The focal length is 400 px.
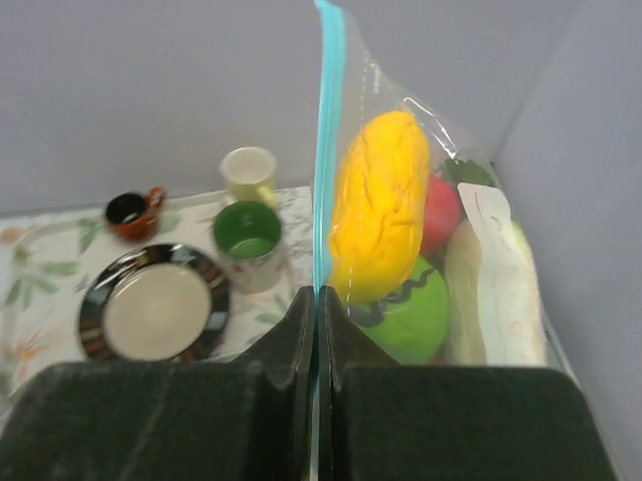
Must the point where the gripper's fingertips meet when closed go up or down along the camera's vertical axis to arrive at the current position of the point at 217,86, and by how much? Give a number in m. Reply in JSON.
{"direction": "up", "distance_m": 0.254}

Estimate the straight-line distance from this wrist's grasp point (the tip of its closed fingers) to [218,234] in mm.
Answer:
442

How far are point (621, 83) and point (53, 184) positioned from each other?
0.880 m

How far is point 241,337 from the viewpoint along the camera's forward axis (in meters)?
0.597

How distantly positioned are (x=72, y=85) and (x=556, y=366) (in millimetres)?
820

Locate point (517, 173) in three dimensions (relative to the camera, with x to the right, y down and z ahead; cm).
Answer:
(36.0, -13.0, 71.9)

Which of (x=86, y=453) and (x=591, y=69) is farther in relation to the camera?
(x=591, y=69)

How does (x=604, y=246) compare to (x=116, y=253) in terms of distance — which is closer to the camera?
(x=604, y=246)

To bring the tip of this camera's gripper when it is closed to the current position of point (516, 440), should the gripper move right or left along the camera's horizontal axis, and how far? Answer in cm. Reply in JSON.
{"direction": "right", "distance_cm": 1.6}

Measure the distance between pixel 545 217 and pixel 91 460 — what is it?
0.738 meters

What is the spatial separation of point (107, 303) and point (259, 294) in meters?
0.231

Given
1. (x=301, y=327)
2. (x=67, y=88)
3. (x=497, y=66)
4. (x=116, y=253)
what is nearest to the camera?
(x=301, y=327)

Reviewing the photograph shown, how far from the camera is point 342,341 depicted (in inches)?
3.56

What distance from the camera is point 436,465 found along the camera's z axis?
0.029 m

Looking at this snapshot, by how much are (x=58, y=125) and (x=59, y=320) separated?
0.299 m

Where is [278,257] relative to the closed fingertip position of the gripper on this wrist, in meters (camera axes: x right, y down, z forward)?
(-0.063, -0.001, 0.443)

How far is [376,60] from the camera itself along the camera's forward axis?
1.903ft

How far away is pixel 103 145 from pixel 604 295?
0.793 meters

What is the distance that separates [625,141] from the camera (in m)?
0.492

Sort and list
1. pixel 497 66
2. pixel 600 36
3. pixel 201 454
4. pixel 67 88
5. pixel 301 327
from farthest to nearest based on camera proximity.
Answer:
1. pixel 497 66
2. pixel 67 88
3. pixel 600 36
4. pixel 301 327
5. pixel 201 454

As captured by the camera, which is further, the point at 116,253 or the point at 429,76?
the point at 116,253

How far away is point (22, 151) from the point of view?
62.5cm

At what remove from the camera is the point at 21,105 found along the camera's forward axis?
0.561 m

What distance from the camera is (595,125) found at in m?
0.533

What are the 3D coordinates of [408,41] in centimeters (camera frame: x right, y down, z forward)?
(12.6, -29.2, 56.2)

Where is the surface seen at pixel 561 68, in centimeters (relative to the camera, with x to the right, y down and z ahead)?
(36.0, -26.4, 58.4)

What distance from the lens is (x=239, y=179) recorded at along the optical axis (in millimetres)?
625
